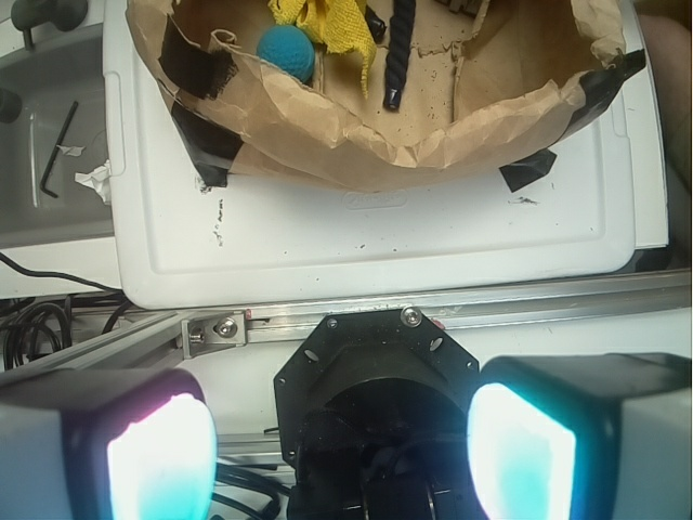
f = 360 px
### how far between the blue ball at (x=286, y=52) and the cloth at (x=325, y=24)
Report lengths in cm.
3.5 cm

### distance camera the cloth at (x=325, y=24)
Report lengths in cm.
23.7 cm

### How far from the camera would you say the blue ball at (x=286, y=52) is in cm?
23.4 cm

### What's the distance to the white board at (x=378, y=234) from the camera position in cm?
27.3 cm

### what is distance of the surface at (x=42, y=63) to the camera
Report lengths in cm.
30.0 cm

### depth of the surface at (x=620, y=309)
Report lengths in cm.
26.2 cm

